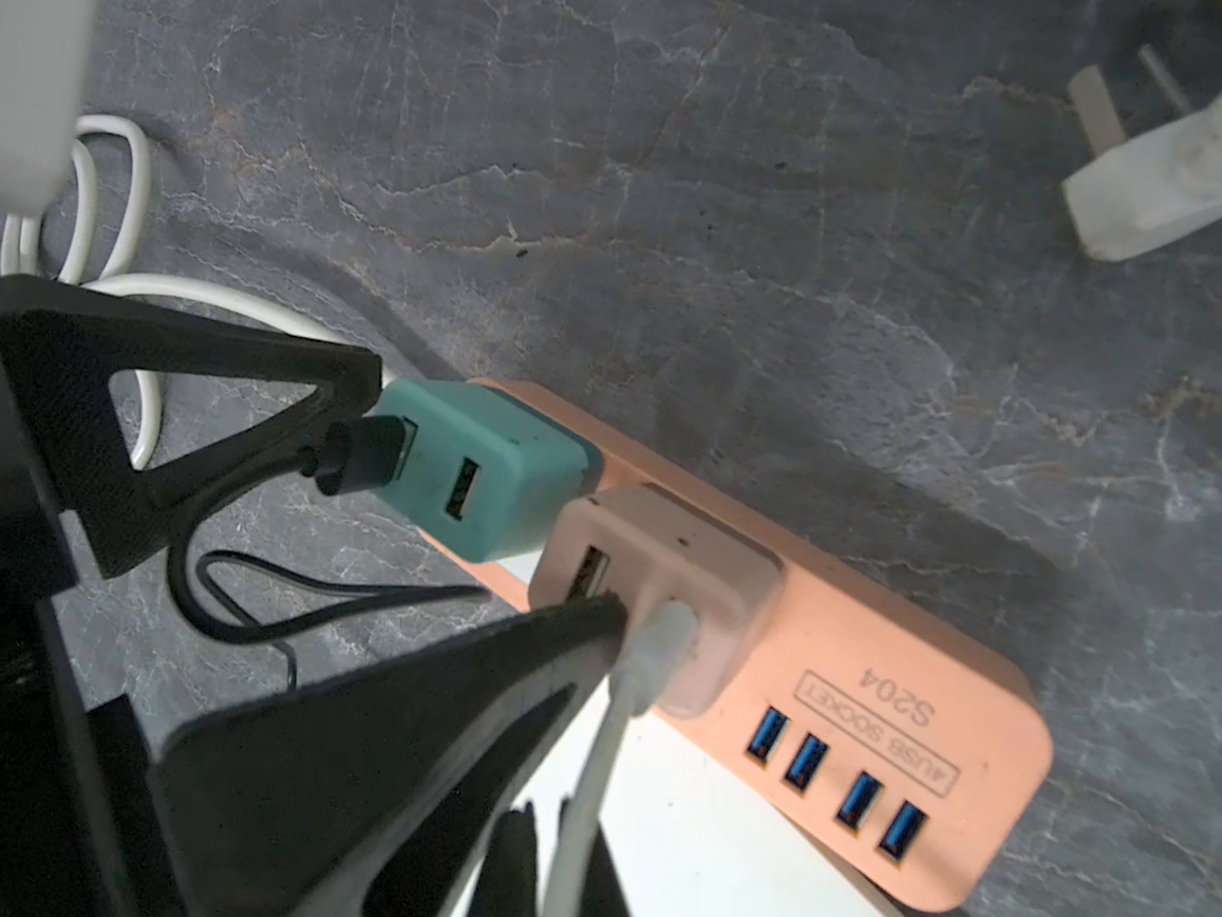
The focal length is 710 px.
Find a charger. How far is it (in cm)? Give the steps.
Location: (639, 547)
Endpoints: (552, 528), (749, 652)
Size in the image = √((749 - 552)² + (652 - 528)²) = 233 px
Physical size ≈ 4.2 cm
Distance = focal length · physical size / size in the image = 710 · 4.2 / 233 = 12.8 cm
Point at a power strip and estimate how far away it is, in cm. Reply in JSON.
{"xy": [878, 723], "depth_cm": 15.3}
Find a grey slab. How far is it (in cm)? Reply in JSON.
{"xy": [639, 129], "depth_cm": 21.1}
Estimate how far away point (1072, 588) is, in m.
0.163
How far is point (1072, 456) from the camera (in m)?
0.163
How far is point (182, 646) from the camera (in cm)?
30.3
